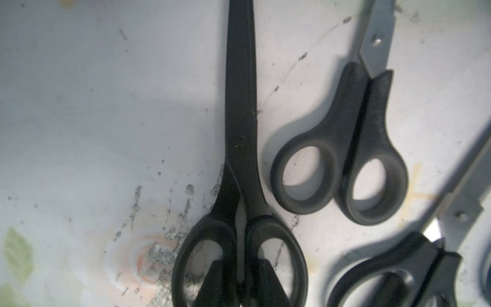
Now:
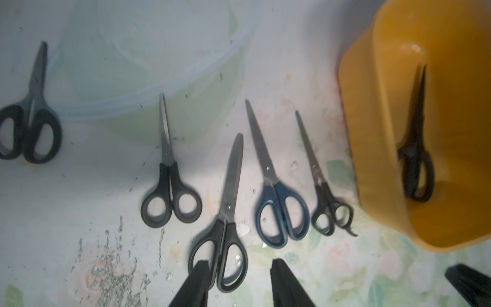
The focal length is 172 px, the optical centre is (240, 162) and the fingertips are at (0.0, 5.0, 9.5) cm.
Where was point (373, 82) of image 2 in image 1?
out of view
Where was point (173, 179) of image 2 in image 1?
[373, 116]
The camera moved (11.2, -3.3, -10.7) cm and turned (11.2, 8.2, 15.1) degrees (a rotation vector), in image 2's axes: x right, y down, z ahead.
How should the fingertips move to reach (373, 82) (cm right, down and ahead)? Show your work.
In image 1: out of view, so can't triangulate
Depth: about 16.5 cm
Right of the camera: about 12.8 cm
Down from the camera: about -7.3 cm
Offset = (right, down, depth) - fingertips = (12.8, -7.3, 16.5) - (0.0, 5.0, 9.5) = (12.8, -12.3, 7.0) cm
Between the fingers? no
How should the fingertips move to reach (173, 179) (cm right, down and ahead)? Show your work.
In image 1: (373, 116)
Lens distortion: small
Corrected for the turn = (373, 116) rotated by (-11.2, -8.2, -15.1) degrees = (323, 127)
Shift in x = 323 - 173 = 150 px
Pixels from centre = 323 - 240 = 83 px
Depth = (focal length * move right - pixels from centre * move ahead) / shift = (172 * 11.2 - 83 * (-10.7)) / 150 = (1926.4 - (-888.1)) / 150 = 2814.5 / 150 = 18.8 cm
Right of the camera: about -7.3 cm
Down from the camera: about 1.7 cm
Offset = (right, down, depth) - fingertips = (-7.3, 1.7, 18.8) - (0.0, 5.0, 9.5) = (-7.3, -3.3, 9.3) cm
Between the fingers? no
